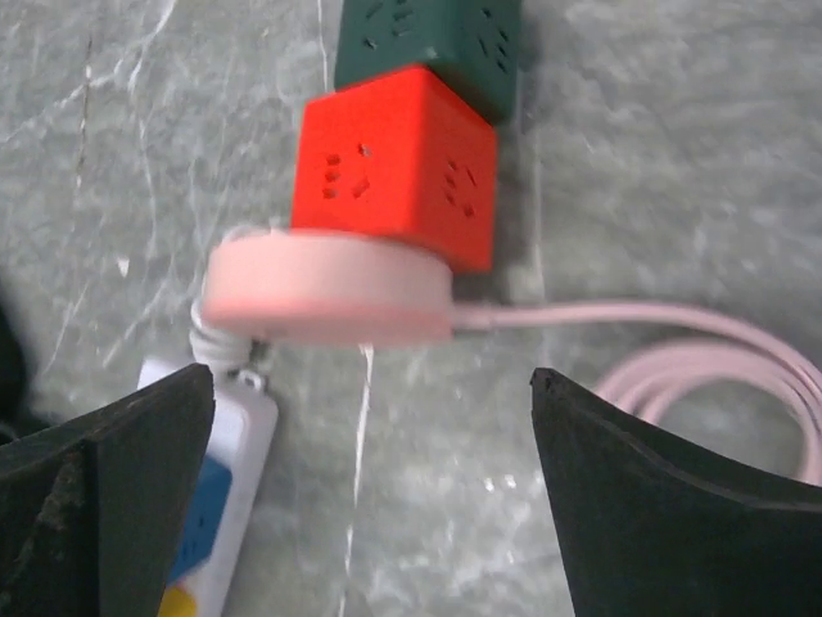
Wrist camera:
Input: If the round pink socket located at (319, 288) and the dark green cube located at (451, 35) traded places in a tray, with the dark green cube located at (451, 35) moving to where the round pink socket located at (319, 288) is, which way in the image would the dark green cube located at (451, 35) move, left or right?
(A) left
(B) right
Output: (A) left
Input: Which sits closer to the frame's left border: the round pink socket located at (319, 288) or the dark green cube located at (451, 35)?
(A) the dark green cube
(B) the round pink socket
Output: (B) the round pink socket
